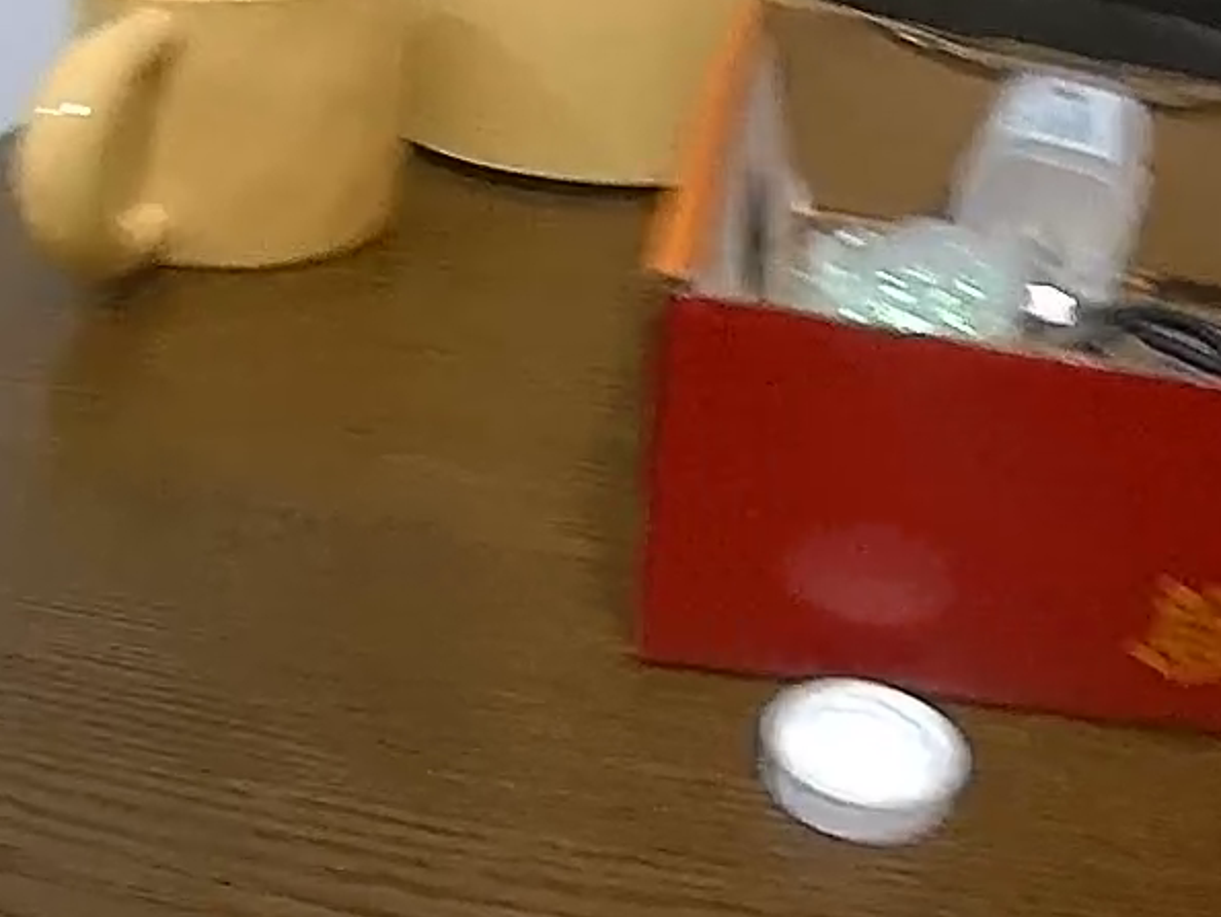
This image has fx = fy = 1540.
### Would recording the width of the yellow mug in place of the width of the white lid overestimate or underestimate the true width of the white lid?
overestimate

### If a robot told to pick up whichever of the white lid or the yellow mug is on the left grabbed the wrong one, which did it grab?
the white lid

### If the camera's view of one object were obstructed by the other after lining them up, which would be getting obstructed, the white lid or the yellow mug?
the yellow mug

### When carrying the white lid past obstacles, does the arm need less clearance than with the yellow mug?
yes

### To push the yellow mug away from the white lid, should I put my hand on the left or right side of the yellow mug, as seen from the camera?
right

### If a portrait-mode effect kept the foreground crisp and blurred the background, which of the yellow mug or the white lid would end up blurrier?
the yellow mug

